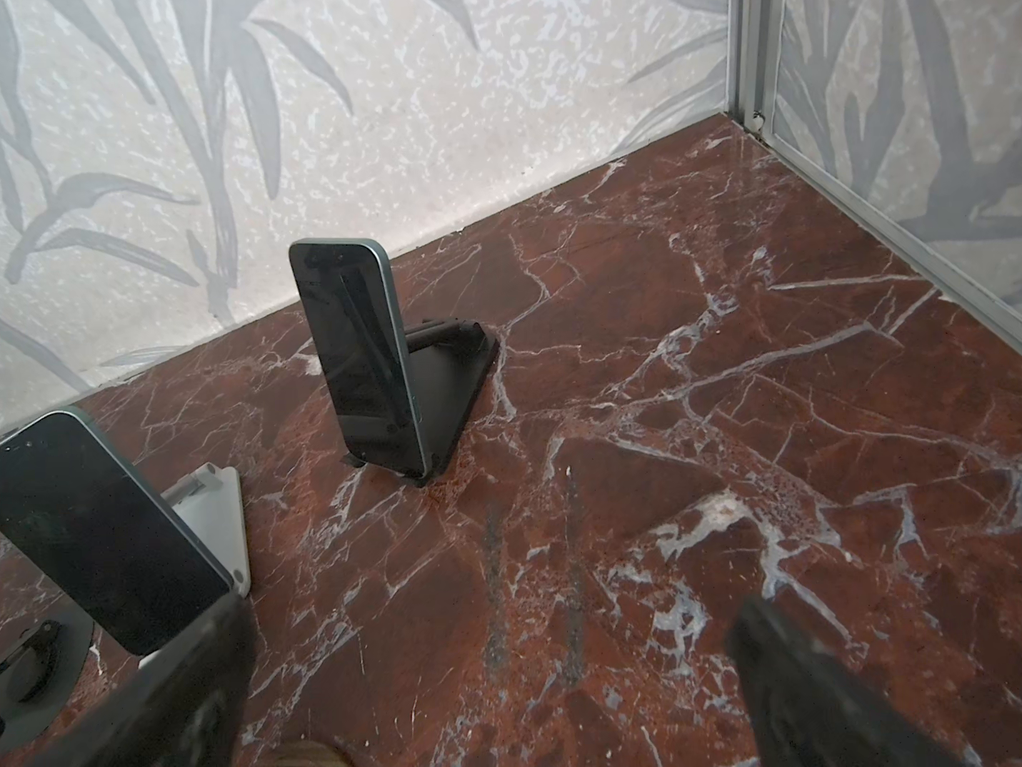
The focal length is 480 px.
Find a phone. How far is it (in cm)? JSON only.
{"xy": [58, 491], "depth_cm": 27.0}
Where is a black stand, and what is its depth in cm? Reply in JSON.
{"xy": [453, 351], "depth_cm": 38.6}
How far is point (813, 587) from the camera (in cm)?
22.8
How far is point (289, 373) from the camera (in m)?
0.452
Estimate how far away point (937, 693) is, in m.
0.194
